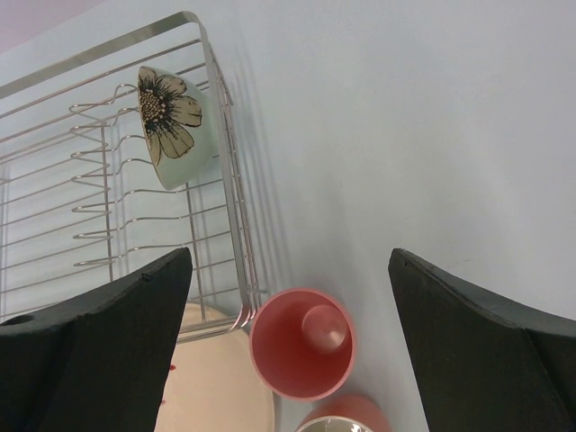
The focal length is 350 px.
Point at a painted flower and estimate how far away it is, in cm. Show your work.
Location: (166, 110)
Endpoints: (162, 75), (181, 155)
Span in the image = √((181 - 162)² + (155 - 75)²) = 82 px
True span ≈ 7.3 cm
Depth = focal length · true span / span in the image = 350 · 7.3 / 82 = 31.2 cm
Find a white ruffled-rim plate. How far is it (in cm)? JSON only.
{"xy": [214, 391], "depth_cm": 35.3}
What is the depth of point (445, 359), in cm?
9.5
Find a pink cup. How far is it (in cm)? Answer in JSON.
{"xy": [302, 337], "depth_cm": 34.0}
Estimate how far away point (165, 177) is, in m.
0.319
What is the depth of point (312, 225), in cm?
37.1
